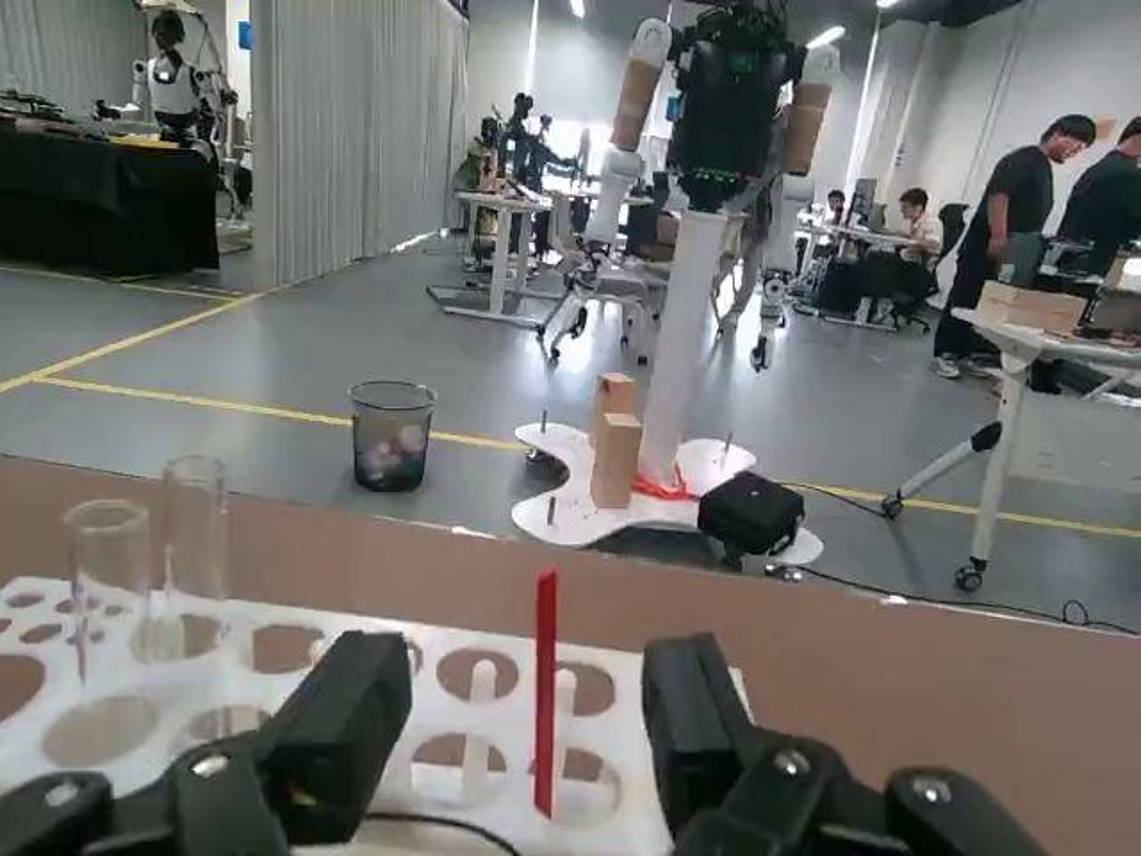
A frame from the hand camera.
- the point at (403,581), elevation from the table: 0.000 meters
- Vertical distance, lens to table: 0.241 meters
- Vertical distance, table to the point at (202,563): 0.125 meters
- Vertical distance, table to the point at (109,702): 0.101 meters
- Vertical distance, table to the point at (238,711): 0.101 meters
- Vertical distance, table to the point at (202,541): 0.132 meters
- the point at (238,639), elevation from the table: 0.102 meters
